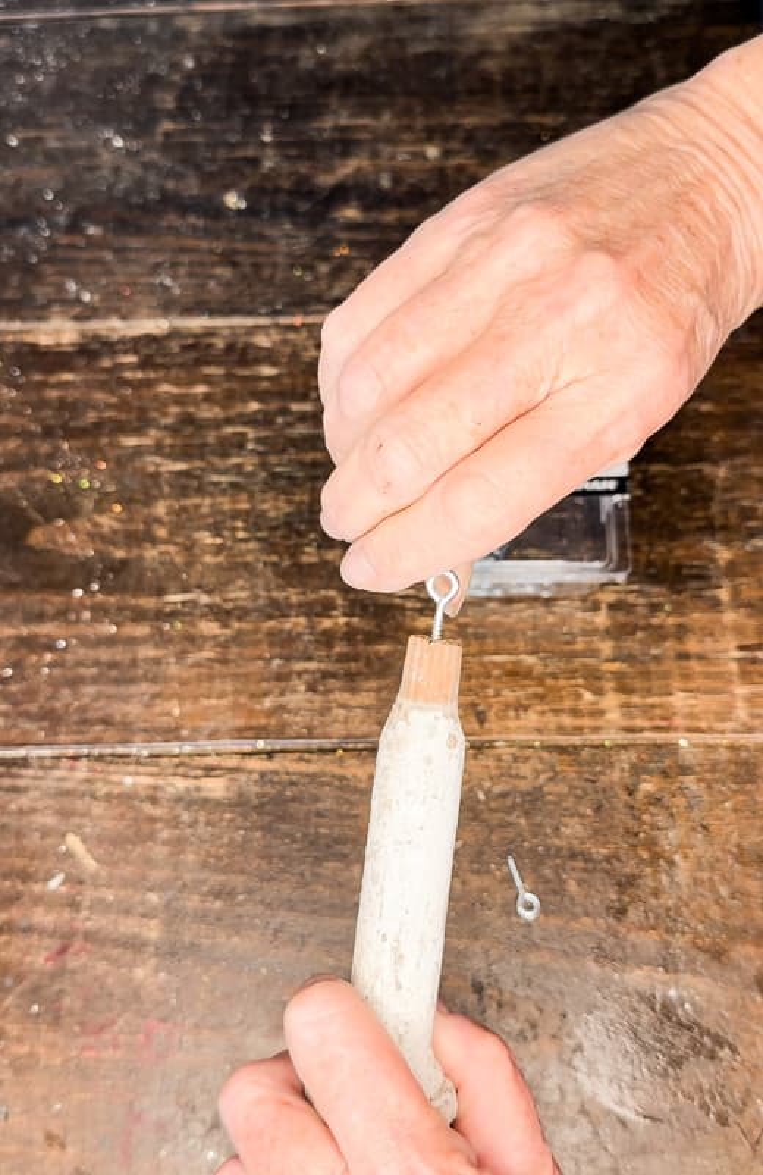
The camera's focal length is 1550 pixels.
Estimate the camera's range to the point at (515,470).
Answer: The point at (515,470) sits about 0.359 metres away.
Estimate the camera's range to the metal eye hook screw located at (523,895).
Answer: The metal eye hook screw located at (523,895) sits about 0.447 metres away.
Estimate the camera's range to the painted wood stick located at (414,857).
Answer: The painted wood stick located at (414,857) sits about 0.365 metres away.
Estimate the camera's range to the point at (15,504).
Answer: The point at (15,504) sits about 0.486 metres away.
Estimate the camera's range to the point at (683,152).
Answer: The point at (683,152) sits about 0.406 metres away.
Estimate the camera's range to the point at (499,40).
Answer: The point at (499,40) sits about 0.522 metres away.
